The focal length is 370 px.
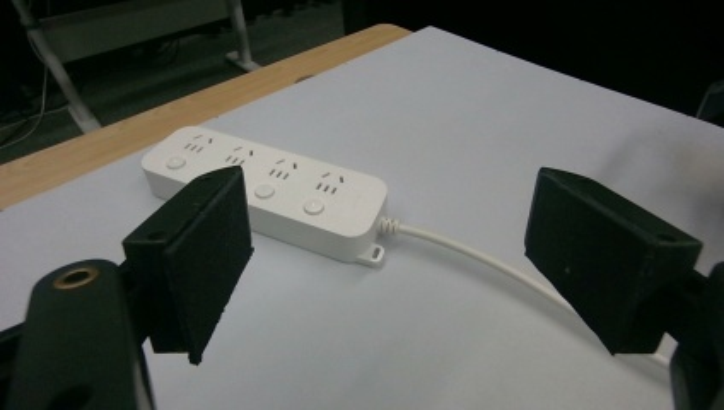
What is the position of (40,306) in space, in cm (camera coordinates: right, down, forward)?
(-5.3, 1.7, 6.1)

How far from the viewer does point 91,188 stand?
1.073 feet

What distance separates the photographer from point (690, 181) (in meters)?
0.359

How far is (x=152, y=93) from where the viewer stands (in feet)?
5.716

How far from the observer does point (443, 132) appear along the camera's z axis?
0.405 meters

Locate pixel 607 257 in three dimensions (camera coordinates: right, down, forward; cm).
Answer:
(5.2, 1.1, 7.9)

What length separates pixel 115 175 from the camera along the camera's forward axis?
1.116 feet

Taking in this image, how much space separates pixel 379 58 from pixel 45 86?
167.5cm

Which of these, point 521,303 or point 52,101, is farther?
point 52,101

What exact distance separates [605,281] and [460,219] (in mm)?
239

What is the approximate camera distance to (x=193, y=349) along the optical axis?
76 millimetres

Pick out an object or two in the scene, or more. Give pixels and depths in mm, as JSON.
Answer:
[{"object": "power strip", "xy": [265, 190], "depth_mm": 286}]

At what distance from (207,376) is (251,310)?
0.157 feet

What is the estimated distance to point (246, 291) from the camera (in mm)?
262

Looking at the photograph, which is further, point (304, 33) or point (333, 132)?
point (304, 33)

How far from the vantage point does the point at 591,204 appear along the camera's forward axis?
83 millimetres

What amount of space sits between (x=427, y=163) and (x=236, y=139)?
18.2 centimetres

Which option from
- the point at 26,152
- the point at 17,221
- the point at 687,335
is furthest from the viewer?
the point at 26,152
